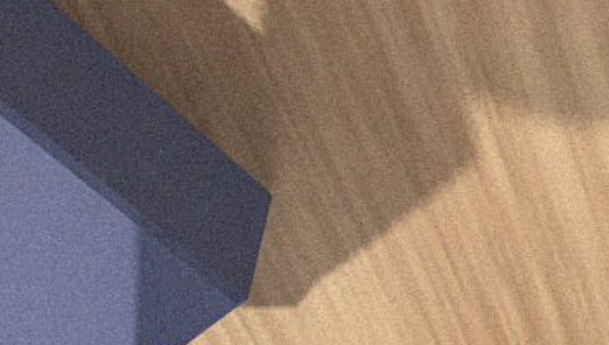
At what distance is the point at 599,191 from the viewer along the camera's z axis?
0.428 feet

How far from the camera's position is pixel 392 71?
0.407 feet

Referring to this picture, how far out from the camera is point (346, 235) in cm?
13.8

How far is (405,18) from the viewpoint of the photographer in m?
0.12

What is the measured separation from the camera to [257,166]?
5.26 inches

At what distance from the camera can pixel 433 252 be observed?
13.8 centimetres

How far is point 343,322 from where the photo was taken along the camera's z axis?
14.7 centimetres
